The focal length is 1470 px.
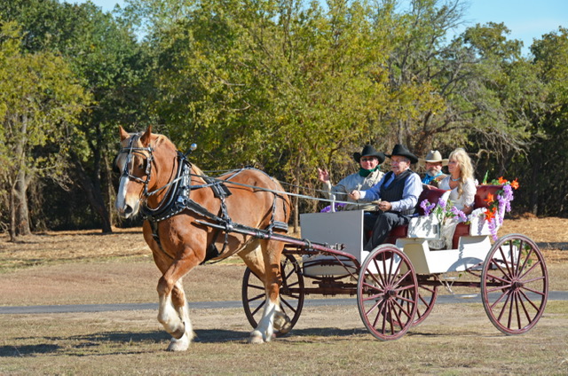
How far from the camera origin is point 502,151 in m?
68.6

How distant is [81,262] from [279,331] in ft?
94.3

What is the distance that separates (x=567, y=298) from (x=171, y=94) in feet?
93.9

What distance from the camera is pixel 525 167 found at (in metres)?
73.2

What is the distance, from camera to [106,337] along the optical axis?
724 inches

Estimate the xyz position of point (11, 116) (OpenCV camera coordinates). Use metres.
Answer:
(-9.61, -2.52, 51.86)

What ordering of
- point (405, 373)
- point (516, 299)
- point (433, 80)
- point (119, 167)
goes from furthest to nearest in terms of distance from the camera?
point (433, 80)
point (516, 299)
point (119, 167)
point (405, 373)

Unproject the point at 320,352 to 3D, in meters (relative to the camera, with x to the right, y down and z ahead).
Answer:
(0.38, 1.69, 15.09)

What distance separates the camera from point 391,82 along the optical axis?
57.2 metres

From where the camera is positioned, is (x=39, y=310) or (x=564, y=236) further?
(x=564, y=236)

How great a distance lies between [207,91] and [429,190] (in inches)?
1138

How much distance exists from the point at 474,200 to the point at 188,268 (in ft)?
15.6

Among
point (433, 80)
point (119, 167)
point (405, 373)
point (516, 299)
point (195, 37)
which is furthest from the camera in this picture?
point (433, 80)

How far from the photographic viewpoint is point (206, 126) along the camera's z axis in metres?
45.7

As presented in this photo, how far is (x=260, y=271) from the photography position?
18028 millimetres

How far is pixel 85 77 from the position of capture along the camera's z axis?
221ft

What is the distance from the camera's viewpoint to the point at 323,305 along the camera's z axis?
25.5 m

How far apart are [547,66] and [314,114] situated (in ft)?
104

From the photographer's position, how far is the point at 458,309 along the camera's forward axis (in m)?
23.3

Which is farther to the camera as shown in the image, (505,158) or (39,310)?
(505,158)

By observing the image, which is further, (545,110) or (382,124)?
(545,110)

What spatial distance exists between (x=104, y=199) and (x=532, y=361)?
6727 centimetres

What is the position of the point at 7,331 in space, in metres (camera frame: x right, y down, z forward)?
(-3.78, 1.96, 20.08)
